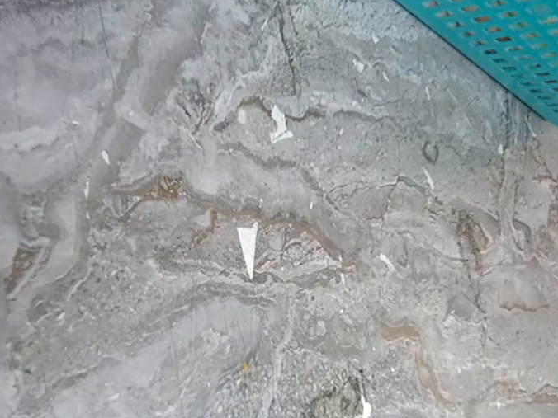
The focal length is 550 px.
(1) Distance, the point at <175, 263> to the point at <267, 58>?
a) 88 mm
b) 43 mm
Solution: a
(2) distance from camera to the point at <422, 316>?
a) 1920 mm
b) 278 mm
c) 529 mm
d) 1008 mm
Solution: b
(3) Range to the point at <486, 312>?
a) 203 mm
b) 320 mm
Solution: b
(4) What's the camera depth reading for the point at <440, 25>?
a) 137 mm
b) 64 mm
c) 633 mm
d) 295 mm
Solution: d
